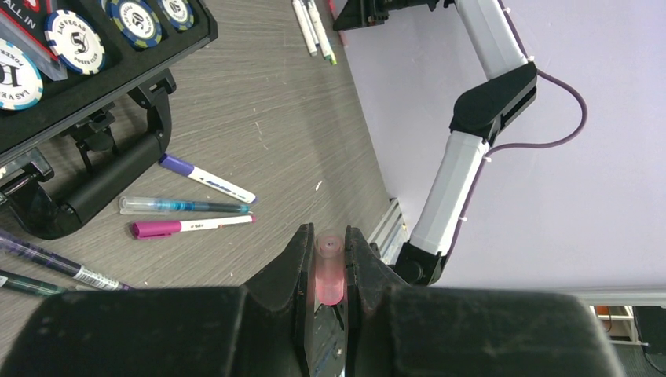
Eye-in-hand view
- what depth is the surface at (542, 204) at
In cm, please.
= 72.5
- Distance of the surface at (375, 280) relative to the surface at (542, 204) in cm?
= 77.9
- Calculate the distance from the surface at (166, 33) to the surface at (136, 160). In cm, please.
= 11.0
- camera to the surface at (583, 116) distance pls
In cm, please.
= 64.1
- what is distance of the surface at (136, 160) to the camera
In cm, please.
= 27.0
- Give the depth of the surface at (375, 280) relative to the camera. In cm, please.
= 8.2
